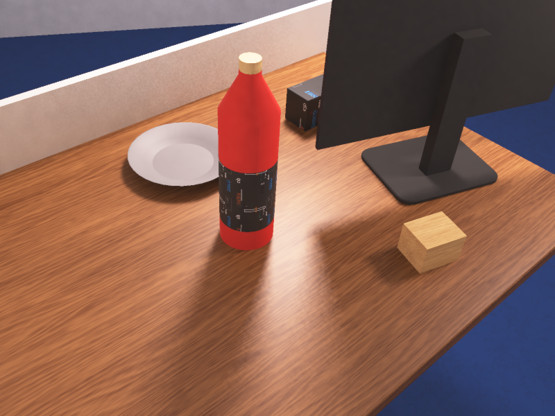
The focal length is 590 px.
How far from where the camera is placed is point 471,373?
1.72 m

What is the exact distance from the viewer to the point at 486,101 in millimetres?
1065

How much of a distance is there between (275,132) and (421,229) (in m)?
0.28

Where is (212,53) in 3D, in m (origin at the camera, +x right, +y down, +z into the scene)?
(-0.136, -0.324, 1.226)

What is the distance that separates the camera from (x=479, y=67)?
96.3 cm

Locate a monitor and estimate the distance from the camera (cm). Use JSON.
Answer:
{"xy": [431, 83], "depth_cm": 97.9}

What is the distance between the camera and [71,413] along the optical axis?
710mm

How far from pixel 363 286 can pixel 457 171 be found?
13.88 inches

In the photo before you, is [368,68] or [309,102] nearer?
[368,68]

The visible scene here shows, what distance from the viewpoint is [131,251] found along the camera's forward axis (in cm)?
91.8

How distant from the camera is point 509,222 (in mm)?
1017

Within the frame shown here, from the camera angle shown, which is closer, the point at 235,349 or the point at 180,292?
the point at 235,349

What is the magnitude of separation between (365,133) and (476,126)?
1.93 meters

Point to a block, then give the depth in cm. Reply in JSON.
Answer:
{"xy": [431, 242], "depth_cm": 89.1}

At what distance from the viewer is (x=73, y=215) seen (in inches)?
38.27

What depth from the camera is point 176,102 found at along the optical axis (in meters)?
1.23

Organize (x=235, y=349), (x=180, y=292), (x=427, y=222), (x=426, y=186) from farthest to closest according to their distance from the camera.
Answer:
(x=426, y=186) → (x=427, y=222) → (x=180, y=292) → (x=235, y=349)

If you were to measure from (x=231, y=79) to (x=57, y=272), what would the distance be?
2.021 feet

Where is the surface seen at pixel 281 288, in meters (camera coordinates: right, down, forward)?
(0.006, 0.120, 0.877)

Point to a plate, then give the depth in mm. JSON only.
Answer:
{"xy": [176, 154], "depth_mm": 1108}

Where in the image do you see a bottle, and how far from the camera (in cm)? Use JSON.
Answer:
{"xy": [248, 157], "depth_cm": 81.3}
